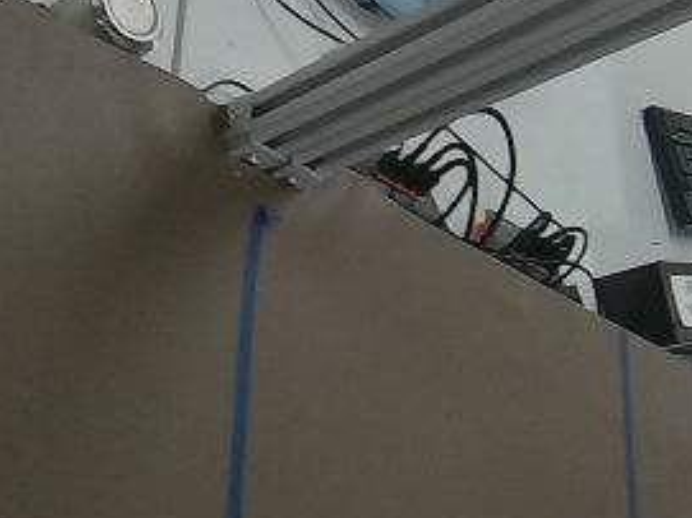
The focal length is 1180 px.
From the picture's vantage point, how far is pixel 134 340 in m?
0.575

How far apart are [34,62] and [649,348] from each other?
1.668 feet

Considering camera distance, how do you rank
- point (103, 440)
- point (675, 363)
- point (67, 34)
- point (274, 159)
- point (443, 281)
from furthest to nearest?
point (675, 363)
point (443, 281)
point (274, 159)
point (67, 34)
point (103, 440)

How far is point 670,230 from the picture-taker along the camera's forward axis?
3.714ft

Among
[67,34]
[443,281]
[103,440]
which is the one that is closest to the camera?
[103,440]

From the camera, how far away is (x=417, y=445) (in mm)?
711

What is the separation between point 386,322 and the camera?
2.390 ft

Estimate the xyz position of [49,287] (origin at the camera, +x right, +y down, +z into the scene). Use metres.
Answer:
(-0.139, 0.013, 0.550)

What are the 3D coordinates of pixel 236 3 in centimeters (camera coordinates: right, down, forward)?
(-7.5, -17.4, 80.6)

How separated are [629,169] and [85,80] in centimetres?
66.3

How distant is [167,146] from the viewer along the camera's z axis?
0.623m

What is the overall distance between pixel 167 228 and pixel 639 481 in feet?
1.331

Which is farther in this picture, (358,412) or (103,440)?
(358,412)

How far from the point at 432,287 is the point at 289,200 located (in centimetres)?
13.2

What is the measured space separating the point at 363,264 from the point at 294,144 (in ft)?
0.433

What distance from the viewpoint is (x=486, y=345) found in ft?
2.535

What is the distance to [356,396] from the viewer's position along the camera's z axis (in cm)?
69.4

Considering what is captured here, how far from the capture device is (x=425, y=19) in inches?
22.32

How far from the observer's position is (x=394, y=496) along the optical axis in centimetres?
68.8

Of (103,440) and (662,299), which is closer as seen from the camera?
(103,440)

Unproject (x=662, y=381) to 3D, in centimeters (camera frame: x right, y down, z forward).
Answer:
(23.3, 9.1, 88.5)

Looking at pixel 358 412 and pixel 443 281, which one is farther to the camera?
pixel 443 281

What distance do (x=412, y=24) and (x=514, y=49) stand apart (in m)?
0.051
